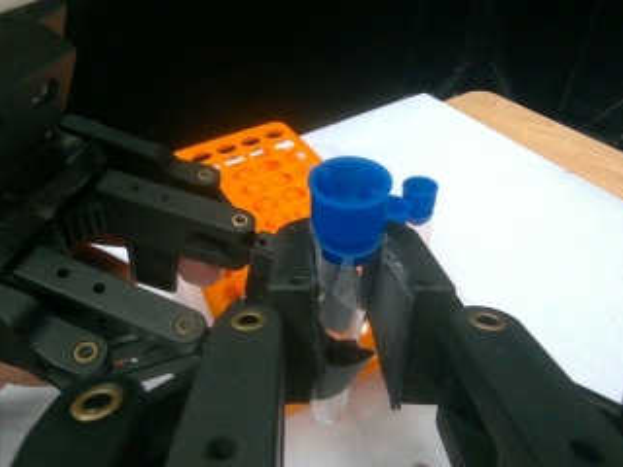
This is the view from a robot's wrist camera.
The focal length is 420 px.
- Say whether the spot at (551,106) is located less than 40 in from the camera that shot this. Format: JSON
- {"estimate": false}
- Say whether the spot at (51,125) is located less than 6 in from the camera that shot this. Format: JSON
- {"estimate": true}
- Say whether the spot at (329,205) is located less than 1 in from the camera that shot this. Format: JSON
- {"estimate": false}
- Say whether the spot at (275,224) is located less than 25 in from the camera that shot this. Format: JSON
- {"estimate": true}
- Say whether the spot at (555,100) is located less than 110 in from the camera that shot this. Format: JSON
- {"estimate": true}
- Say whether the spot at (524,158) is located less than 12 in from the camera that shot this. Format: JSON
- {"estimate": false}
